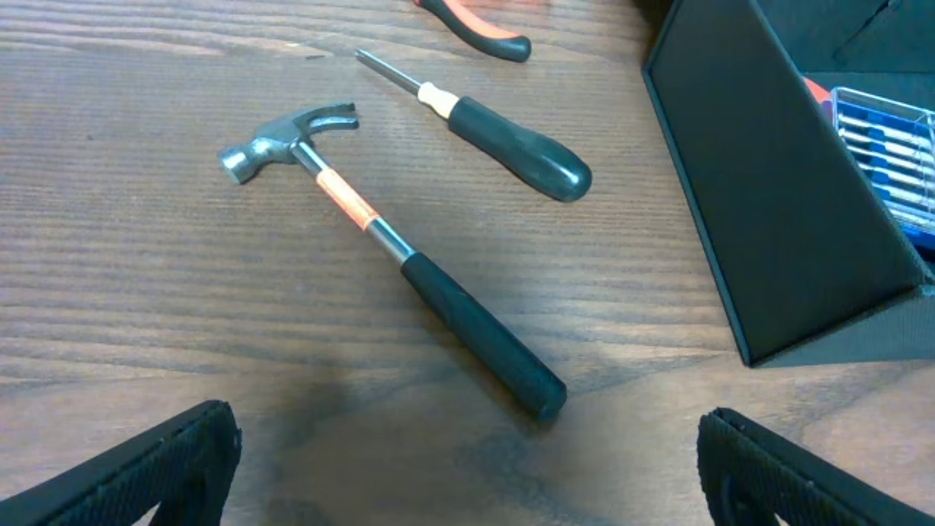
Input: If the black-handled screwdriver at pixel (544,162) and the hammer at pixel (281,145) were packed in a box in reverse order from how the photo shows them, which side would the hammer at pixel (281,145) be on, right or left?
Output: right
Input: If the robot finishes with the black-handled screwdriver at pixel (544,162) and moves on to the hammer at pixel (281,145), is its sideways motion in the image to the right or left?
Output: left
